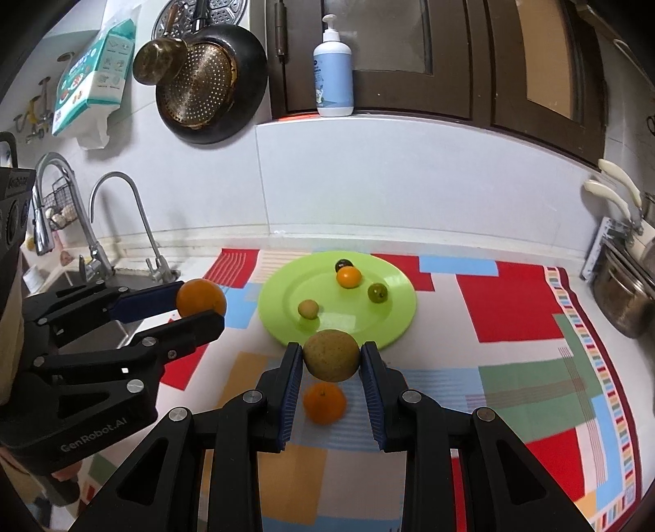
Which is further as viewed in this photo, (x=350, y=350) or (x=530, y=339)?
(x=530, y=339)

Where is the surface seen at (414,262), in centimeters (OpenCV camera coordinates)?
(14.4, -3.2, 41.7)

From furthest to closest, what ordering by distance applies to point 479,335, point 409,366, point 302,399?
point 479,335 > point 409,366 > point 302,399

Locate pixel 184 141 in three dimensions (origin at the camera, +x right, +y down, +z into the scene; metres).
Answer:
(-0.275, -0.261, 0.358)

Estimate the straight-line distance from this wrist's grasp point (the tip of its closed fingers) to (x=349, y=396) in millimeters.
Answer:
141

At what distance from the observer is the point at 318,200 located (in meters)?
0.411

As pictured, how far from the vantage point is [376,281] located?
0.381 metres

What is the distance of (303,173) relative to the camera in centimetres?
38.5

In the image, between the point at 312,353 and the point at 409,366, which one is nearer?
the point at 312,353

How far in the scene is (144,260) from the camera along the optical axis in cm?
50.6

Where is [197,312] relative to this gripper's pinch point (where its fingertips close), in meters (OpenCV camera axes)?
(-0.079, -0.018, 0.002)

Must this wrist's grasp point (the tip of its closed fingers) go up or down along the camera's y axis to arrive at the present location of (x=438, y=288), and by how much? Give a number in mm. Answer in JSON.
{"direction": "up", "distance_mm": 25}

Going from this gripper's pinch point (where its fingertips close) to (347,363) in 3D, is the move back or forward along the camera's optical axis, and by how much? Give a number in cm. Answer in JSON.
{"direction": "back", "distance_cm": 2.2}

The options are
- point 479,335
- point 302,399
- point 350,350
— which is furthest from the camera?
point 479,335

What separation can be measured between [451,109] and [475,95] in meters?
0.060

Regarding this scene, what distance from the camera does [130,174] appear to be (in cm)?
40.2

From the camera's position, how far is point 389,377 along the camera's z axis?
88 millimetres

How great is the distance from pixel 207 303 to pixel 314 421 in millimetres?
154

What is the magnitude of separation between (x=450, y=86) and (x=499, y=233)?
283 millimetres

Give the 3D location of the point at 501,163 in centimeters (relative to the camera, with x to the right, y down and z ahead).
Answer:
(28.1, -19.4, 31.4)

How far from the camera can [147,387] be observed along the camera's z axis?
0.212 feet

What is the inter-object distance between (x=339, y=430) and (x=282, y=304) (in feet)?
0.622

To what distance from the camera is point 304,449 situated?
0.196 metres

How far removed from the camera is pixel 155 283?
444 mm

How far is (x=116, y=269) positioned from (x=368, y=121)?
2.270 feet

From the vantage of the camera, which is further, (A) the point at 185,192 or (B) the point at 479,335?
(A) the point at 185,192

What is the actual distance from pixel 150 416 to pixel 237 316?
0.292 m
